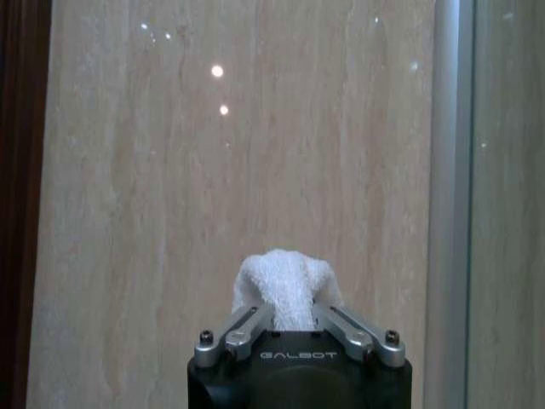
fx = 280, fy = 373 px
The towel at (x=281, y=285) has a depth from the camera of 17.8cm.
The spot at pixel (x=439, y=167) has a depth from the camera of 37.8cm.
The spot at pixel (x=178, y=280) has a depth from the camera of 33.8cm.
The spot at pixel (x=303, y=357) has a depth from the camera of 12.9cm.
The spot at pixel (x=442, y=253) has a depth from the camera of 36.6cm.
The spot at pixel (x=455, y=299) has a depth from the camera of 35.1cm.
